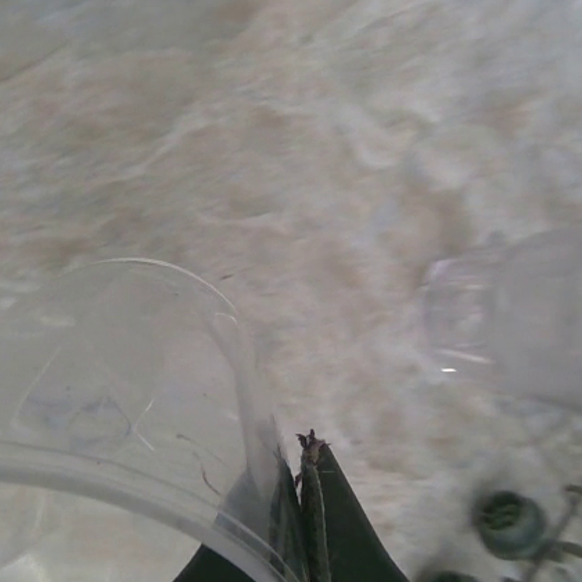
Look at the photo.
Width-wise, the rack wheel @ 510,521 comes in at 0.03m.
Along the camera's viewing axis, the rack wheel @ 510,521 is 0.27m out.
